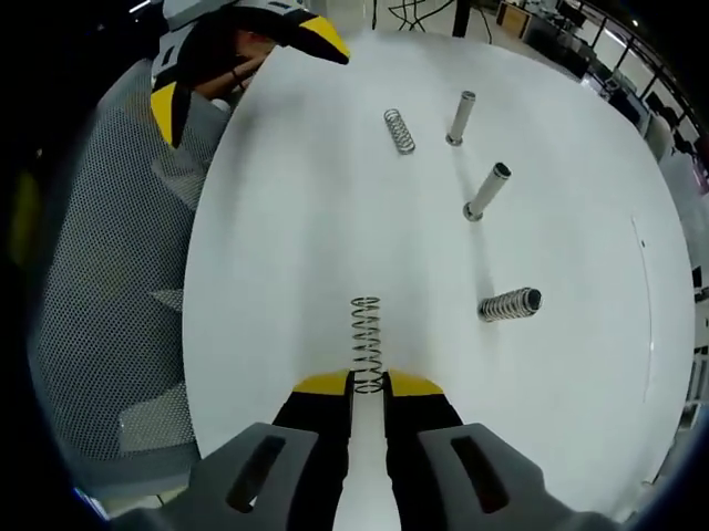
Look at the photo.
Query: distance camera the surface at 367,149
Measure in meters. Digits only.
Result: 0.190
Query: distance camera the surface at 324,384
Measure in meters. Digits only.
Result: 0.093
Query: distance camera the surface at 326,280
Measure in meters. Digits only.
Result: 0.162
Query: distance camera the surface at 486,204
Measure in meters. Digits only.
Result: 0.145
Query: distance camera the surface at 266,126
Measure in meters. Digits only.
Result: 0.209
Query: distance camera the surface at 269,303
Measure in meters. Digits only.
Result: 0.160
